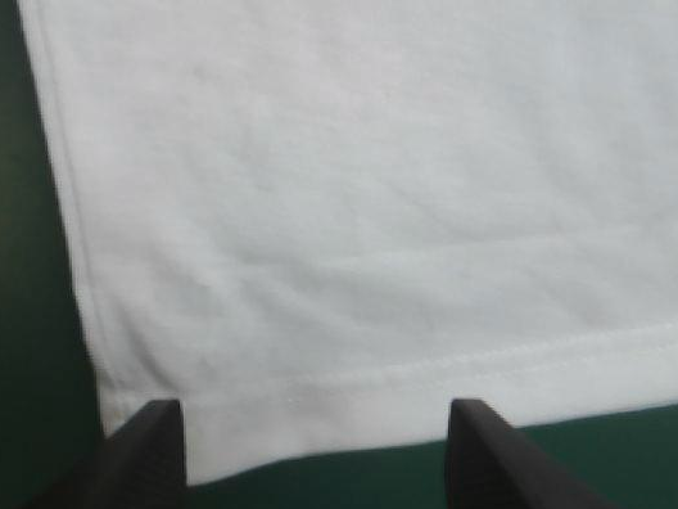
Prompt: how far ahead along the gripper direction is the white fabric located at (349,215)
[cm] Roughly is fine.
Response: 5 cm.

Prompt: In the wrist camera image, what side-to-side and up-down translation aligns the tool tip with the white fabric located at (349,215) in cm? Roughly is fine.
Response: 1 cm right, 3 cm up.

